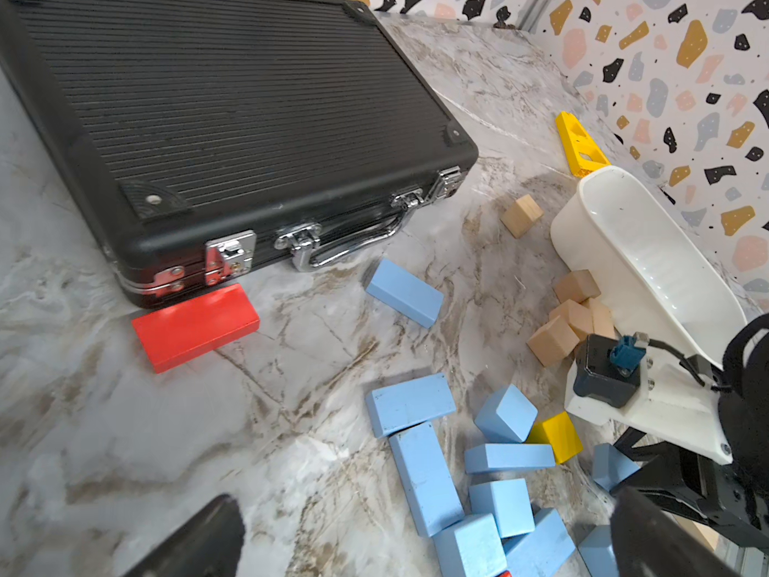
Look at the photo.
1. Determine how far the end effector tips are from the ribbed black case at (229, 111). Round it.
0.26 meters.
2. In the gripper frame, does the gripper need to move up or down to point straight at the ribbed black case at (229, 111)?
Up.
